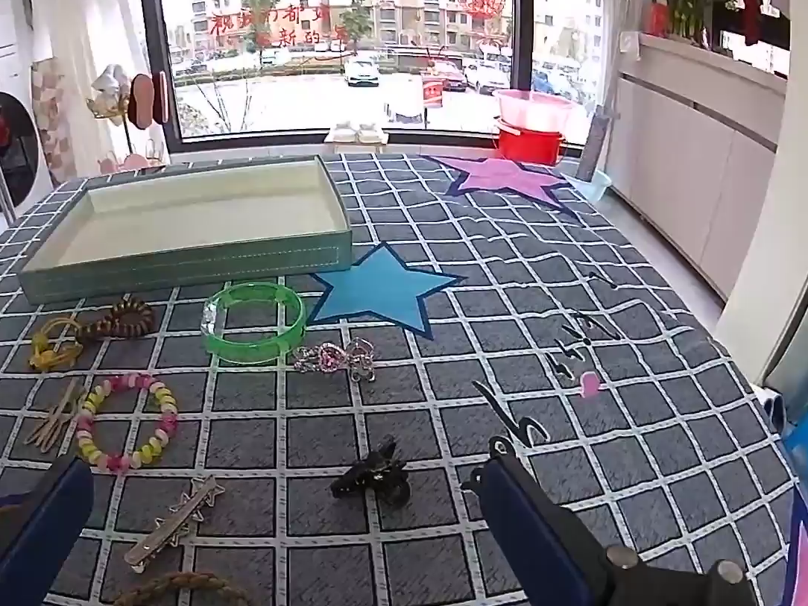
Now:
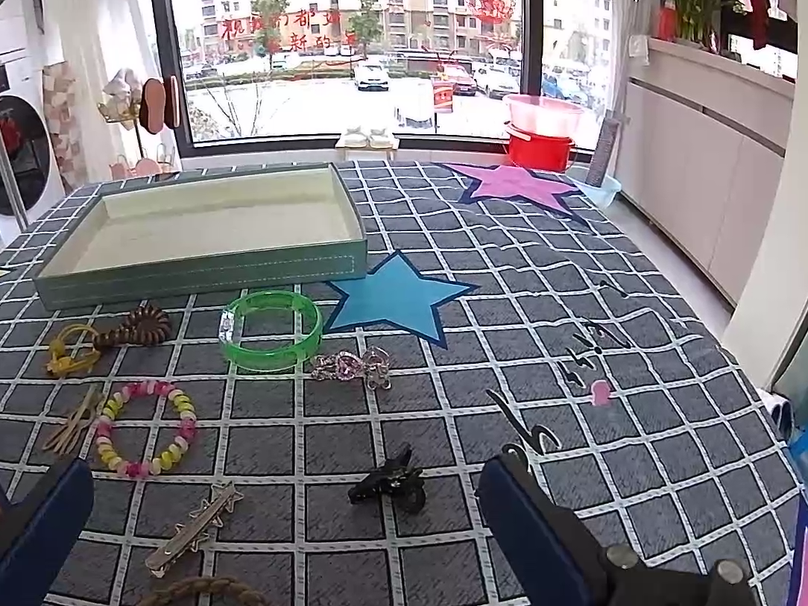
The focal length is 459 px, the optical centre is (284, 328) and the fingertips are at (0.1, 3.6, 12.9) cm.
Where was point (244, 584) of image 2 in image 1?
[225, 580]
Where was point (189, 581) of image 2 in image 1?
[169, 577]
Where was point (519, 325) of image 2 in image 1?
[506, 316]
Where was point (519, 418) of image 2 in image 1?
[506, 410]
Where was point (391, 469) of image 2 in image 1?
[375, 461]
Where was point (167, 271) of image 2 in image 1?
[150, 264]
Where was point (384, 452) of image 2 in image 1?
[367, 444]
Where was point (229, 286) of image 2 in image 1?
[212, 278]
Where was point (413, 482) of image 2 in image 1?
[397, 475]
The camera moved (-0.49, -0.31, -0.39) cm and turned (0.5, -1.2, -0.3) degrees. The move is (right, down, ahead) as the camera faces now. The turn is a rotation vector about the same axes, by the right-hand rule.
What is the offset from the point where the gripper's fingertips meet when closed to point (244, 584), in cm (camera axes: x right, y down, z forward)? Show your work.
Same point in image 1: (225, 580)
Lens distortion: too large to triangulate
Depth by eye ≈ 17.6 cm
Right of the camera ≈ -1.7 cm
Down from the camera ≈ 11.1 cm
From the fingertips = (right, down, depth) − fingertips = (-1.7, 11.1, 17.6) − (0.1, 3.6, 12.9) = (-1.8, 7.5, 4.7) cm
Between the fingers? no
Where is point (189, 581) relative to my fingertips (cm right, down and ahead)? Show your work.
Same point in image 1: (169, 577)
Lens distortion: too large to triangulate
Depth by eye ≈ 18.1 cm
Right of the camera ≈ -4.3 cm
Down from the camera ≈ 11.4 cm
From the fingertips = (right, down, depth) − fingertips = (-4.3, 11.4, 18.1) − (0.1, 3.6, 12.9) = (-4.4, 7.8, 5.2) cm
Between the fingers? no
